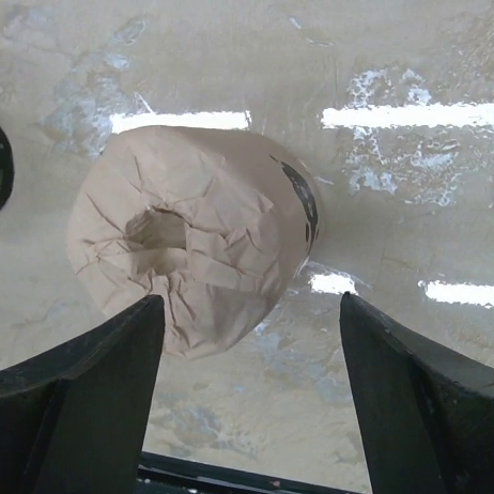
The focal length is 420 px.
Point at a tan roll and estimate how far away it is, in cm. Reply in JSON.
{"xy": [194, 247], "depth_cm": 17.6}
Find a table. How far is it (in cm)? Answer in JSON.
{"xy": [417, 203], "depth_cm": 26.0}
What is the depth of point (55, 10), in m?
0.30
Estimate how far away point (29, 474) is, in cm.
6.4
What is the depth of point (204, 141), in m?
0.18
